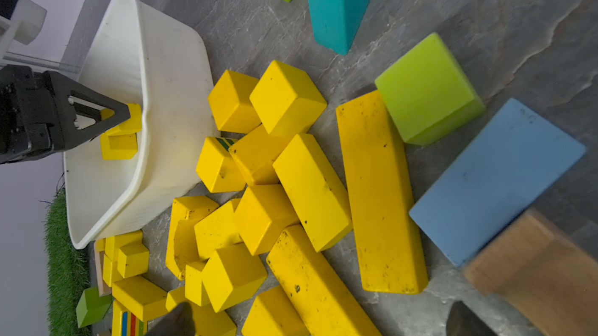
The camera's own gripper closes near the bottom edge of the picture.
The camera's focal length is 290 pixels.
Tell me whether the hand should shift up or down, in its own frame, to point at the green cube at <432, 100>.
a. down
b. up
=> b
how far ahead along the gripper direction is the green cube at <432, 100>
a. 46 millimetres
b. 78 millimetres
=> a
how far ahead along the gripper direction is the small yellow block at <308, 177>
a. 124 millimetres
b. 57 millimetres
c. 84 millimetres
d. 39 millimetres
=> c
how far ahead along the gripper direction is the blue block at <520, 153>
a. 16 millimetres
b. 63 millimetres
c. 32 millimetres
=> c
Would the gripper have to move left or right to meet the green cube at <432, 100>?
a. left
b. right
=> b
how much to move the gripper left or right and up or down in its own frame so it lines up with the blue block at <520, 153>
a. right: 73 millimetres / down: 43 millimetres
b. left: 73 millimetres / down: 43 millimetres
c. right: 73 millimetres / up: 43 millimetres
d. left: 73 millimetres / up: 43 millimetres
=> c
